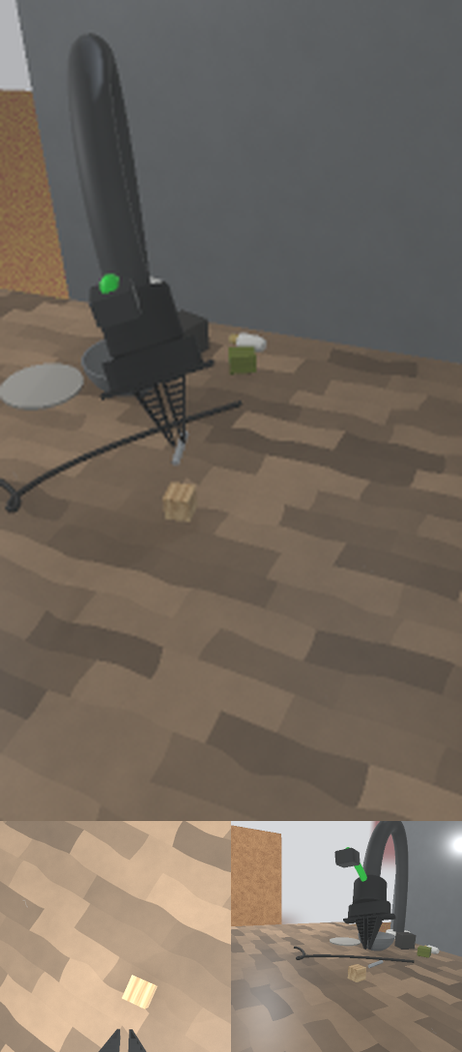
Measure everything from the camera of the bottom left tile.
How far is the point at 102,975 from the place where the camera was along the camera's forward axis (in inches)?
8.43

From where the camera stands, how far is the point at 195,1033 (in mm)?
170

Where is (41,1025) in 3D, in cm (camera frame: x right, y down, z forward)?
(-8.4, 10.2, 21.7)

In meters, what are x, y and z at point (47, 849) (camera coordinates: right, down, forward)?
(-0.080, -0.100, 0.280)

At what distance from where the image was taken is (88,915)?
0.239 meters

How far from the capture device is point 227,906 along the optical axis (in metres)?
0.198

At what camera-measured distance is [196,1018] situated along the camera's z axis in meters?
0.174

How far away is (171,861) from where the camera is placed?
0.229 meters

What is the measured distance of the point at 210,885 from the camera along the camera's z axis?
0.687 ft

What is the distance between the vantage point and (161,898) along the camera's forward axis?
220 millimetres

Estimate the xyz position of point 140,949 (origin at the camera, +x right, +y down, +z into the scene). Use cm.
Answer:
(2.7, 1.5, 21.0)

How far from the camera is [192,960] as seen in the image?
0.192 meters
